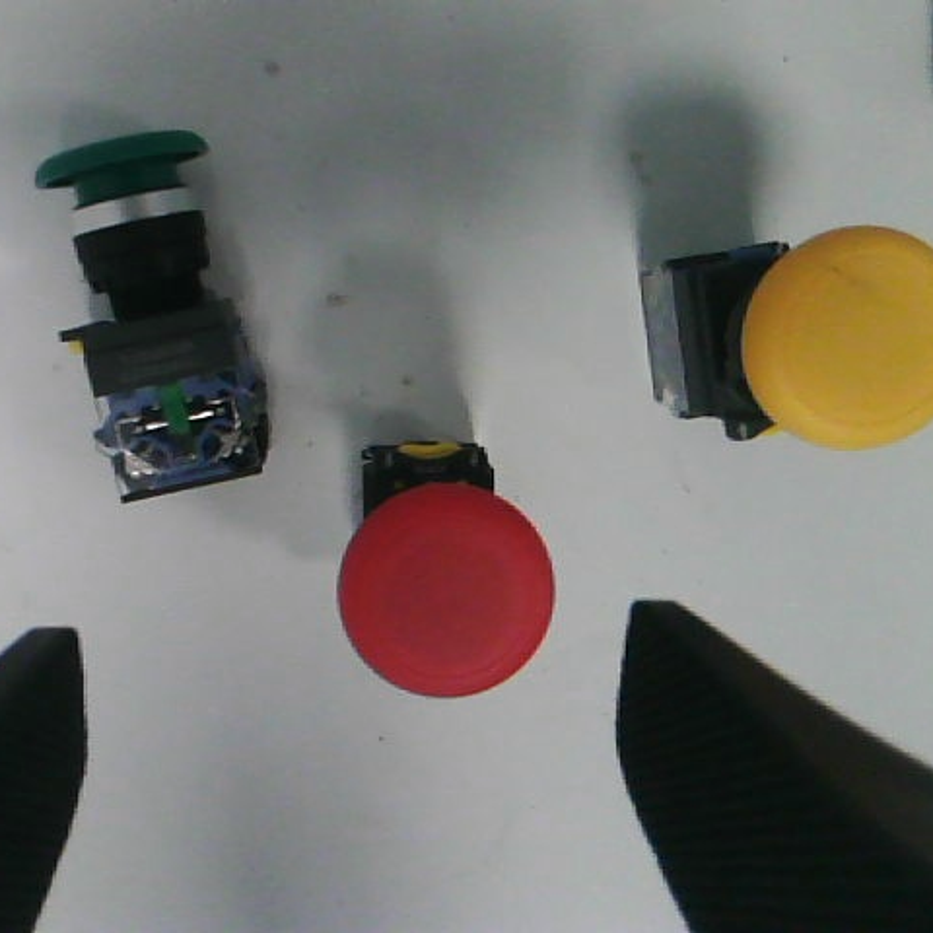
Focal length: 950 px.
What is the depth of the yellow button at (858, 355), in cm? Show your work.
Real size ≈ 3.7 cm
Endpoints: (858, 228), (858, 448)
Apparent size = 448 - 228 = 220 px
Distance = focal length × real size / apparent size = 950 × 3.7 / 220 = 16.0 cm
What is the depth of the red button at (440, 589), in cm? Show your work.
Real size ≈ 3.7 cm
Endpoints: (339, 589), (552, 589)
Apparent size = 552 - 339 = 213 px
Distance = focal length × real size / apparent size = 950 × 3.7 / 213 = 16.5 cm
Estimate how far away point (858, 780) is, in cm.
7.1
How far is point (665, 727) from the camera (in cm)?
9.9
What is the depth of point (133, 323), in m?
0.203
